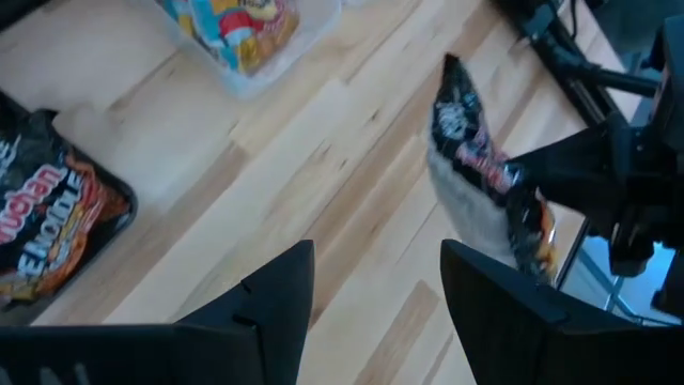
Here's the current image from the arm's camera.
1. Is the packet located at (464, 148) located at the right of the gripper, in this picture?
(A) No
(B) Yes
B
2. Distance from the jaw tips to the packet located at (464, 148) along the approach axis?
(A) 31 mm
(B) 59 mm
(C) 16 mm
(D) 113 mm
D
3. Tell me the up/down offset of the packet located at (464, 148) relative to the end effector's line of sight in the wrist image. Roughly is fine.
Up: 11 mm.
